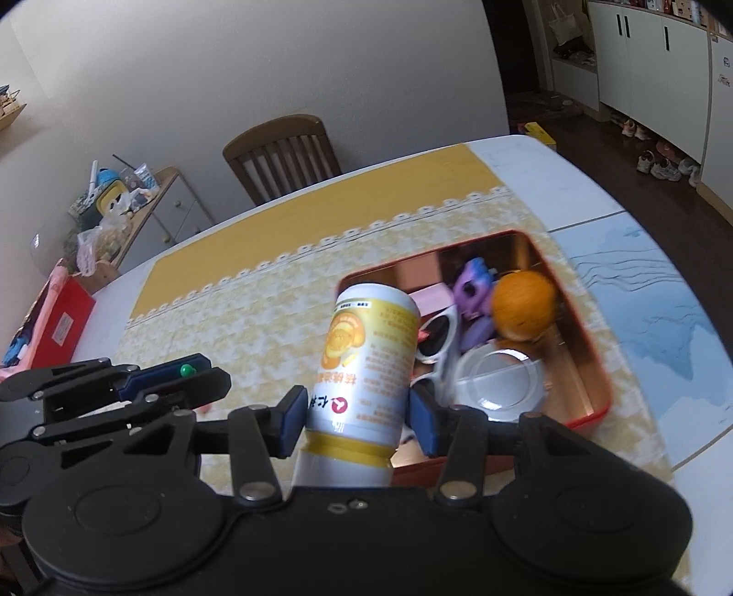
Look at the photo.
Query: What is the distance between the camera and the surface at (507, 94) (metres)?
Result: Around 2.292m.
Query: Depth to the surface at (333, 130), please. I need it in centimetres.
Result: Around 112.9cm.
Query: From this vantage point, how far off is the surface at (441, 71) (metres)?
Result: Around 0.981m.
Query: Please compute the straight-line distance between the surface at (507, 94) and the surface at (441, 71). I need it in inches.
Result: Around 75.8in.
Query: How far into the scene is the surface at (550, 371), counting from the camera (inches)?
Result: Around 9.7in.
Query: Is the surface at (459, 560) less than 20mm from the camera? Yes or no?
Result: No.
